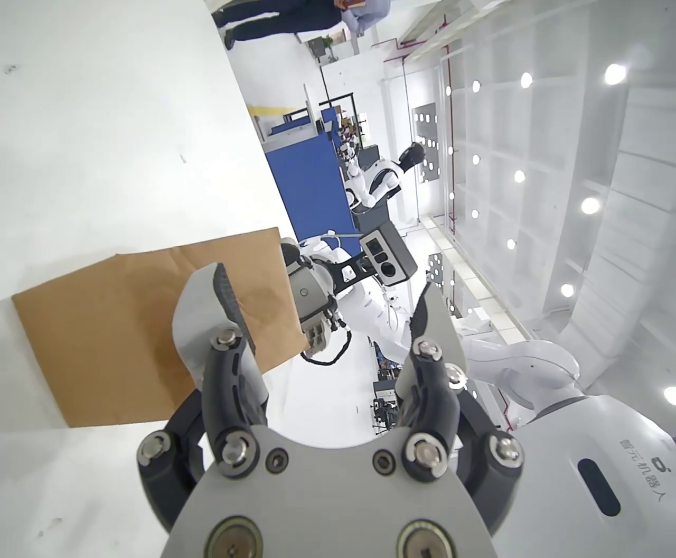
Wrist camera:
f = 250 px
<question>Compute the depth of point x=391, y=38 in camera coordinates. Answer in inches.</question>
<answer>213.5 inches.</answer>
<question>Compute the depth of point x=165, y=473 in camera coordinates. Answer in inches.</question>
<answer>2.4 inches.</answer>
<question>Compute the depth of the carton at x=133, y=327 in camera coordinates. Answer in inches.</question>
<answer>5.0 inches.</answer>
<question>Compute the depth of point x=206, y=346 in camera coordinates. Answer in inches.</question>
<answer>3.3 inches.</answer>
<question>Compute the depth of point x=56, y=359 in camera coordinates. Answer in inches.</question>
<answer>4.7 inches.</answer>
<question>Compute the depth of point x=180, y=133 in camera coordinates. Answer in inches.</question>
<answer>11.0 inches.</answer>
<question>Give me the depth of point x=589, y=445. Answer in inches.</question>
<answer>12.1 inches.</answer>
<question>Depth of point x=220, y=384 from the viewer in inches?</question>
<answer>2.7 inches.</answer>
